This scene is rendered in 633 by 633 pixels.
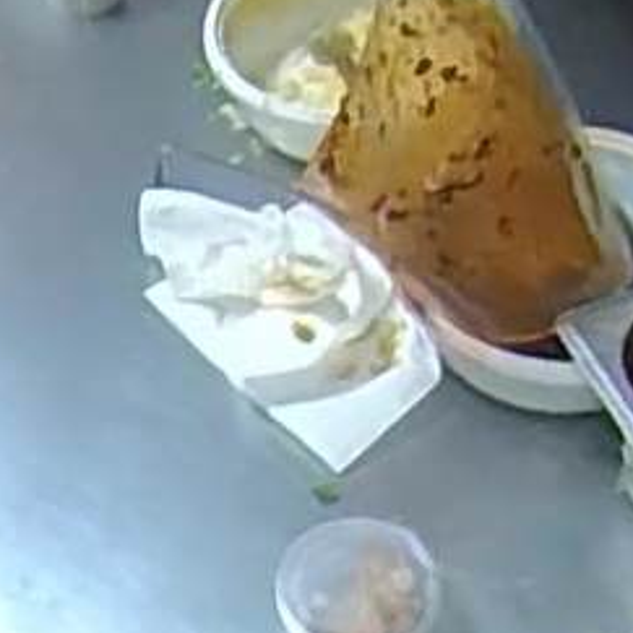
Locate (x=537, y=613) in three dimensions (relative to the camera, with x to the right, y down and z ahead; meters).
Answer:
(0.101, 0.136, 0.718)

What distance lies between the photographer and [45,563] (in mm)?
727

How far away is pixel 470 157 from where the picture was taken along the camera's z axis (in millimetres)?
658

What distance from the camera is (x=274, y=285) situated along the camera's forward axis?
0.822m

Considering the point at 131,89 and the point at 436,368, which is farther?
the point at 131,89

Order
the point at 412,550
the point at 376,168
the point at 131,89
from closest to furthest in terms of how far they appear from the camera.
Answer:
the point at 412,550 < the point at 376,168 < the point at 131,89

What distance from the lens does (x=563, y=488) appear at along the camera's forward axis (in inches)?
29.97

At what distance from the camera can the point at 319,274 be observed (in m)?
0.815

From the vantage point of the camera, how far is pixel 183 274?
83.6cm

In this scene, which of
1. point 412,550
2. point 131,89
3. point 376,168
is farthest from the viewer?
point 131,89

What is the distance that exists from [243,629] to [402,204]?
0.204m

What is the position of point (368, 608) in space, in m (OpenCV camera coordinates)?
(0.023, 0.127, 0.678)

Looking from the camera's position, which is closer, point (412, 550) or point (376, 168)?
point (412, 550)

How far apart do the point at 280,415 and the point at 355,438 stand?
0.043m

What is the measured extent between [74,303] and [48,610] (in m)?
0.200

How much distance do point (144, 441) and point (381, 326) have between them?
0.137 meters

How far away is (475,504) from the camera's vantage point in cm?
76.0

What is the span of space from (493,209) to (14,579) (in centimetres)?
28.1

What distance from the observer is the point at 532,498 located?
0.760m

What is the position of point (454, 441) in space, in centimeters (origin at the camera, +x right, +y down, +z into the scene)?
(6.8, 6.2, 77.3)

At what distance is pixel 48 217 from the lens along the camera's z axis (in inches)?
35.77

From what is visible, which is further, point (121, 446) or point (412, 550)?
point (121, 446)
